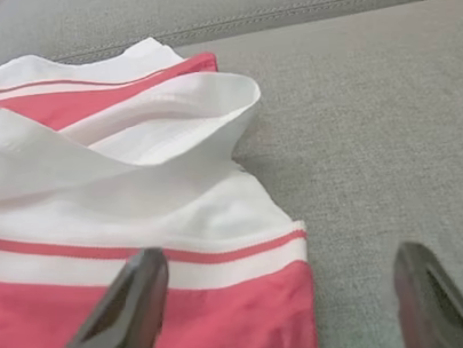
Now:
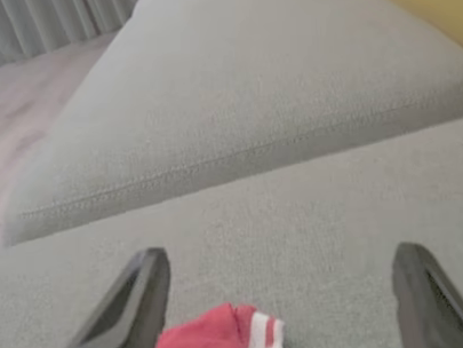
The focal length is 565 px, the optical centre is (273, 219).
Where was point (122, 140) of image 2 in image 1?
[79, 9]
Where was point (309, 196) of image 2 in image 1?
[264, 48]
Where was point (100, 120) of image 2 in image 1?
out of view
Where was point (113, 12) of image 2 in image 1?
out of view
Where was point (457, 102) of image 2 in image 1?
out of view
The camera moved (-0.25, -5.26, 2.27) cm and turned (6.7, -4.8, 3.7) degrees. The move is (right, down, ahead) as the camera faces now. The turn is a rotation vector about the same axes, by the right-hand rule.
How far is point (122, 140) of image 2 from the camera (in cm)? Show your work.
Same point in image 1: (79, 9)
Lens distortion: small
Without the rotation = (79, 9) rotated by (-6.7, 4.8, -3.7) degrees = (126, 96)
Disparity in y = 96 - 140 = -44 px
Pixels from centre = 96 - 219 = -123 px
Depth = (focal length * move down - pixels from centre * move ahead) / disparity = (565 * (-5.26) - (-123) * 2.27) / (-44) = (-2971.9 - (-279.21)) / (-44) = -2692.69 / (-44) = 61.2 cm
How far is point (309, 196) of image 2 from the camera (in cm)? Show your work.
Same point in image 1: (264, 48)
Lens distortion: small
Without the rotation = (264, 48) rotated by (-6.7, 4.8, -3.7) degrees = (302, 117)
Disparity in y = 117 - 196 = -79 px
Pixels from centre = 117 - 219 = -102 px
Depth = (focal length * move down - pixels from centre * move ahead) / disparity = (565 * (-5.26) - (-102) * 2.27) / (-79) = (-2971.9 - (-231.54)) / (-79) = -2740.36 / (-79) = 34.7 cm
